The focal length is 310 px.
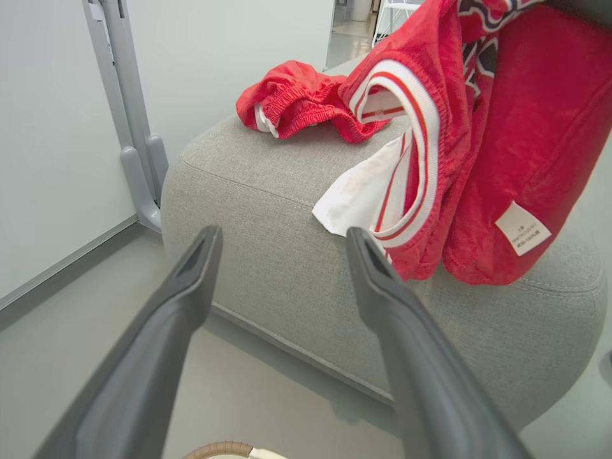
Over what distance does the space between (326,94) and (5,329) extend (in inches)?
25.19

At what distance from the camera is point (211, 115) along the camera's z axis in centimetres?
77.2

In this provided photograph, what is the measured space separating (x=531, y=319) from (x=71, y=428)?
0.341 metres

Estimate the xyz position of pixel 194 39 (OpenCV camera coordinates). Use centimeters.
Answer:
(-23.8, -41.1, 63.4)

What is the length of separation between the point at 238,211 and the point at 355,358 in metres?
0.225

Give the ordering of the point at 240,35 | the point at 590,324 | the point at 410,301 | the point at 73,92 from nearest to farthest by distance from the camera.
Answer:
1. the point at 410,301
2. the point at 590,324
3. the point at 73,92
4. the point at 240,35

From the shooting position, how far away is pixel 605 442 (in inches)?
17.97

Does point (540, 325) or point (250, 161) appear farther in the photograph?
point (250, 161)

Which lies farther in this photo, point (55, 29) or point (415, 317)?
point (55, 29)

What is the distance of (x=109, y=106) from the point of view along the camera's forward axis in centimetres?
51.8

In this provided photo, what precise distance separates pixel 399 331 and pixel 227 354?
19.67 inches

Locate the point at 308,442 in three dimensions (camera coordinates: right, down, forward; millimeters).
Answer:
(5, 295, 437)

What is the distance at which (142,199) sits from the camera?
642 mm

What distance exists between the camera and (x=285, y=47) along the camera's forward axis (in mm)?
965

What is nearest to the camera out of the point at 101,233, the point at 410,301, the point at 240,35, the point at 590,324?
the point at 410,301

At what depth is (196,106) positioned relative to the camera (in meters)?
0.713

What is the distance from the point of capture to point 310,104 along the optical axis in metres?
0.373

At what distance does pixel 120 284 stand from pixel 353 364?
468mm

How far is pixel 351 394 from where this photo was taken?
0.497 m

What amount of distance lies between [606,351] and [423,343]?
739mm

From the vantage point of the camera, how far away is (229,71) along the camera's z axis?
771 millimetres

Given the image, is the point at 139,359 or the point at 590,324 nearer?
the point at 139,359

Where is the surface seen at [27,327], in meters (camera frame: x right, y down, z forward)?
(-0.474, 0.170, 0.482)
